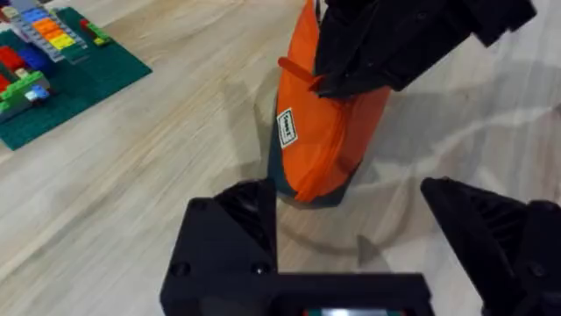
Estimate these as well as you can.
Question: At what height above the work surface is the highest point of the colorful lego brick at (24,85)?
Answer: About 3.5 centimetres

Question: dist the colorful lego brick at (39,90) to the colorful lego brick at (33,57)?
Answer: About 5.4 centimetres

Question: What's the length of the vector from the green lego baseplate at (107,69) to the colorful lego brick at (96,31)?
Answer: About 5.5 centimetres

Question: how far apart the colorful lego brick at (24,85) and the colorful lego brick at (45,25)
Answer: About 6.0 centimetres

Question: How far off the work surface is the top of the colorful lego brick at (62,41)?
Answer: About 6.8 centimetres

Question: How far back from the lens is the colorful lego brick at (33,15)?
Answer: About 29.8 centimetres

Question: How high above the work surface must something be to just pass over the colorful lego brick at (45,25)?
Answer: About 7.2 centimetres

